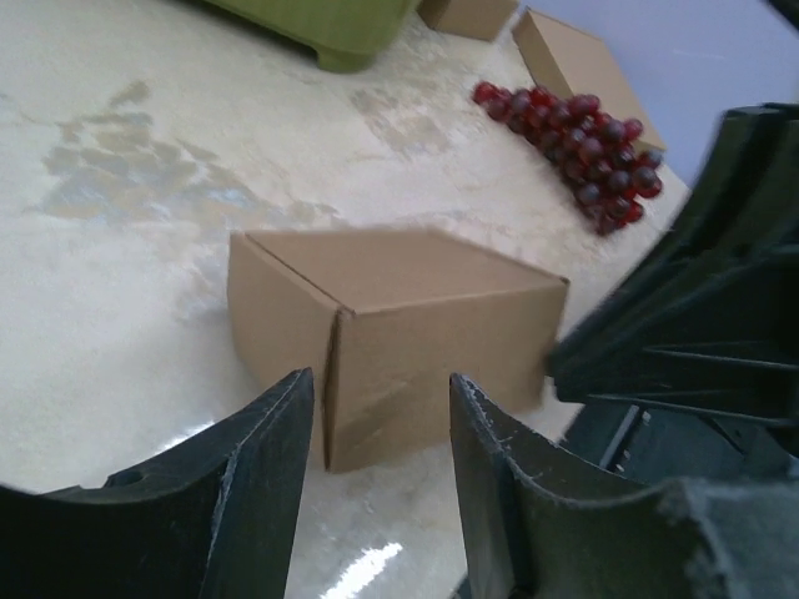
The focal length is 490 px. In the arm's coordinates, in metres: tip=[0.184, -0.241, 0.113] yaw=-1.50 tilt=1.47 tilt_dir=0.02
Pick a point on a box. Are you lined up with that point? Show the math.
Box: at (400, 331)
Where the gripper would land if lowered straight down: (363, 403)
Offset right in the picture ≈ 0.006 m
Offset up in the picture ≈ 0.020 m
Picture right, in the arm's axes = (cos(yaw), sin(yaw)) = (cos(-1.50), sin(-1.50)) = (0.071, -0.997)
Picture up, in the arm's axes = (-sin(yaw), cos(yaw)) = (0.997, 0.071)
Move = offset right * picture right + offset up * picture up = 0.006 * (0.071, -0.997) + 0.020 * (0.997, 0.071) = (0.020, -0.005) m
New position = tip + move = (0.184, -0.241) + (0.020, -0.005) = (0.204, -0.246) m
Distance to move = sqrt(0.020^2 + (-0.005)^2) = 0.021 m
Lined up (within 0.02 m)? 0.021 >= 0.02, so no
